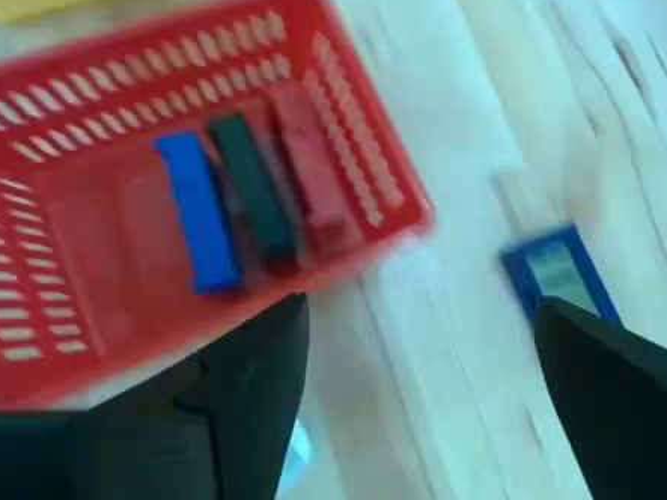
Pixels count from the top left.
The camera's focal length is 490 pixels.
<question>Of the two sideways gaps around the red basket at pixel column 35, row 170, is the gap to the left border the smaller one?</question>
<answer>yes</answer>
<question>Would a small move of the gripper to the camera's right take it farther from the blue rectangle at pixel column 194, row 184?</question>
<answer>yes</answer>
